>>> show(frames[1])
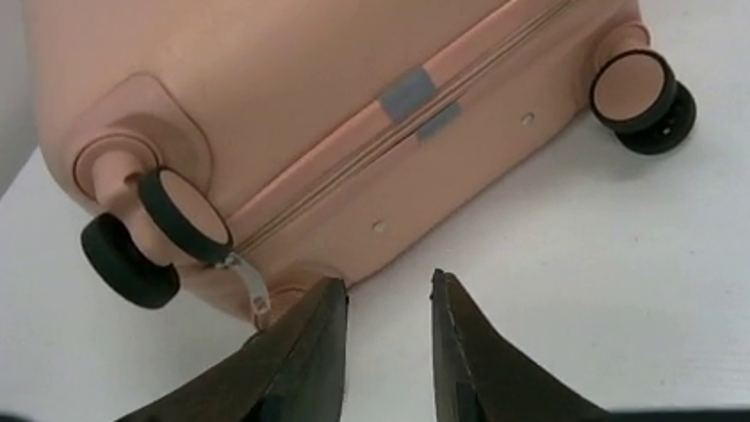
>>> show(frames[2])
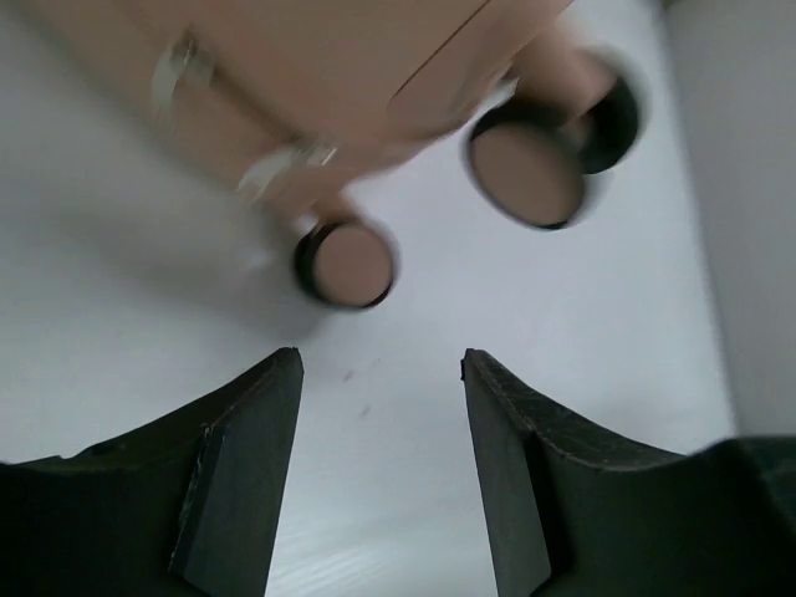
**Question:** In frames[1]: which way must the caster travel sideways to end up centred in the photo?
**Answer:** Right.

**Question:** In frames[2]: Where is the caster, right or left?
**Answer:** Right.

